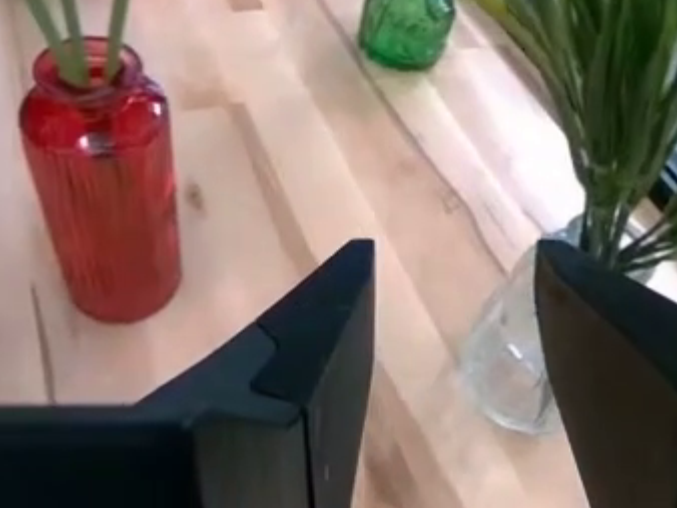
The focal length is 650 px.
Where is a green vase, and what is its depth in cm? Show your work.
Pixel: (405, 21)
Opposite edges: (365, 3), (449, 31)
Apparent size = √((449 − 365)² + (31 − 3)²) = 89 px
True size ≈ 6.2 cm
Depth = focal length × true size / apparent size = 650 × 6.2 / 89 = 45.3 cm
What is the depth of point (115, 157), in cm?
23.8
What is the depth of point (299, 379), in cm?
6.1
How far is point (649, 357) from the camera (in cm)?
6.9
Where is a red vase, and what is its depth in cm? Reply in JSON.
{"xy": [99, 127], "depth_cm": 23.1}
